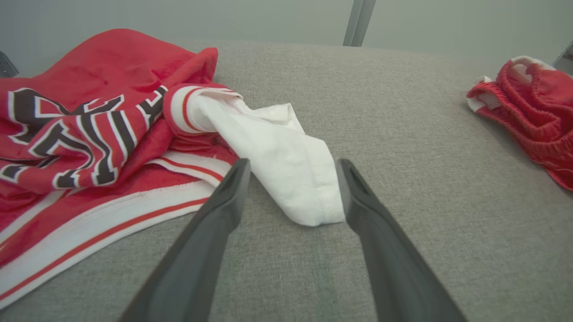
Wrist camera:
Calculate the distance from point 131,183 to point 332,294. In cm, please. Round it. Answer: 14
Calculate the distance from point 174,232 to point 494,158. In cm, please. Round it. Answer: 26
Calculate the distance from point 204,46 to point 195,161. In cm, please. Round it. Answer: 23
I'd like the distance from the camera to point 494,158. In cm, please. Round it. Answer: 19
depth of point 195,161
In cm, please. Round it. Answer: 15
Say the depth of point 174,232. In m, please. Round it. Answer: 0.13
